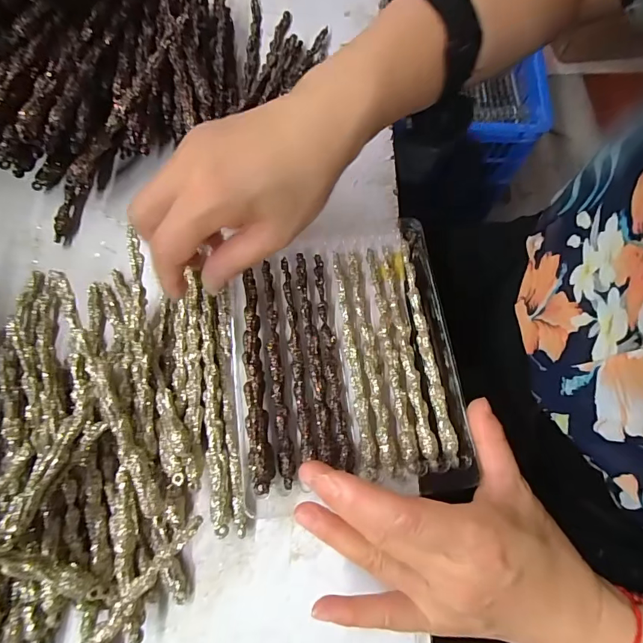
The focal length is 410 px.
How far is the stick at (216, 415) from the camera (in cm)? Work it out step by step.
Opposite edges: (206, 294), (222, 537)
Physical size ≈ 15.3 cm
Size in pixels = √((222 − 206)² + (537 − 294)²) = 244 px
Depth = focal length × physical size ÷ size in pixels = 410 × 15.3 ÷ 244 = 25.7 cm
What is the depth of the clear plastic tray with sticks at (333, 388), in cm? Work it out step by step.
Opposite edges: (401, 220), (437, 493)
Physical size ≈ 18.4 cm
Size in pixels = √((437 − 401)² + (493 − 220)²) = 275 px
Depth = focal length × physical size ÷ size in pixels = 410 × 18.4 ÷ 275 = 27.4 cm
